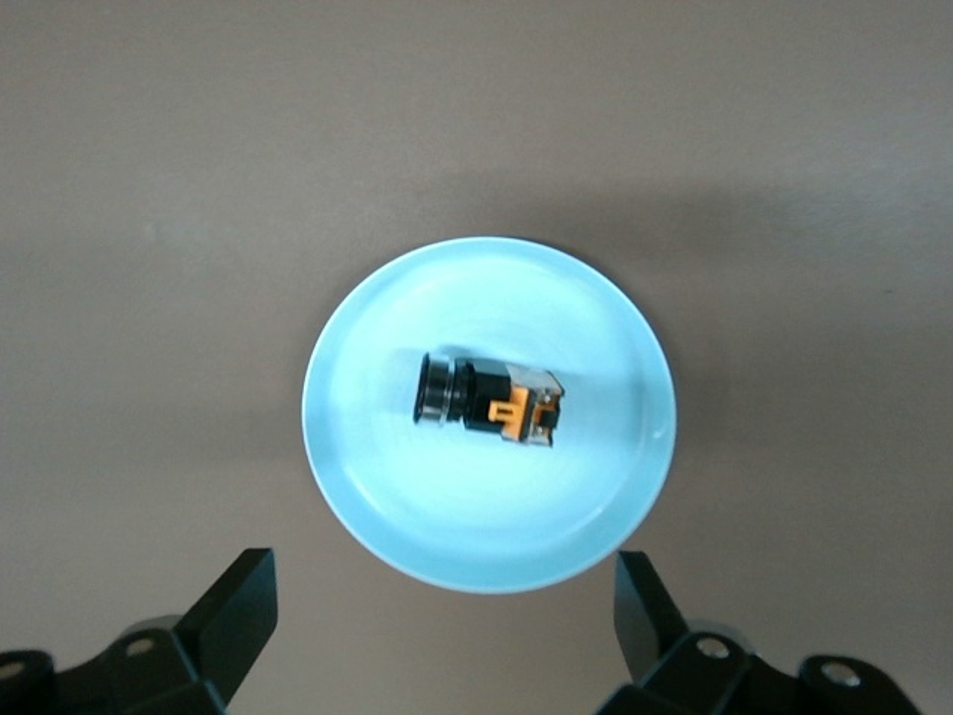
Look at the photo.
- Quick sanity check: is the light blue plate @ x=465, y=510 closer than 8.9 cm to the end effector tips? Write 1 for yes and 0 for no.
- 0
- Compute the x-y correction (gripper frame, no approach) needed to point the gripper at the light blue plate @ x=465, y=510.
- right 0.1 cm, then down 3.0 cm
